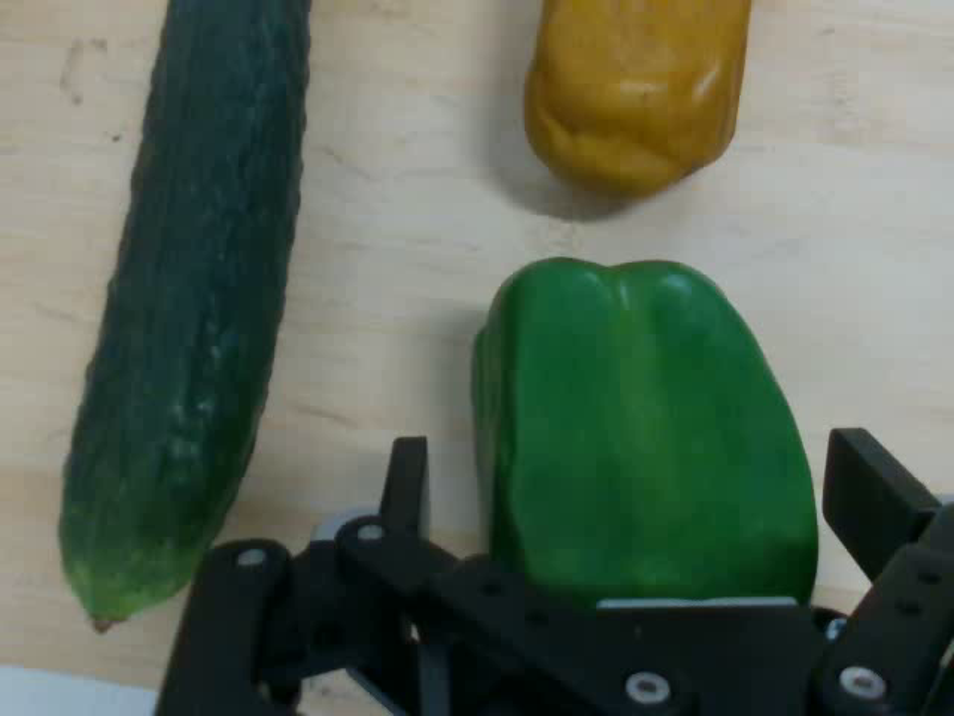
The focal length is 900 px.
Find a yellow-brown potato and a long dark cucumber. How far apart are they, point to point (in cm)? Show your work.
Yellow-brown potato: at (638, 90), depth: about 21.1 cm
Long dark cucumber: at (196, 327), depth: about 19.8 cm
Difference in the image plane: about 11.4 cm
Depth difference = 21.1 - 19.8 = 1.3 cm
Distance = sqrt(difference in the image plane^2 + depth difference^2) = sqrt(11.4^2 + 1.3^2) = 11.5 cm
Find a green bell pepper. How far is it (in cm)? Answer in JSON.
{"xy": [641, 431], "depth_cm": 18.0}
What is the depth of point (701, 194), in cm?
25.0
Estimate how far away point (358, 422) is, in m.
0.239
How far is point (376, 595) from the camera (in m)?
0.129
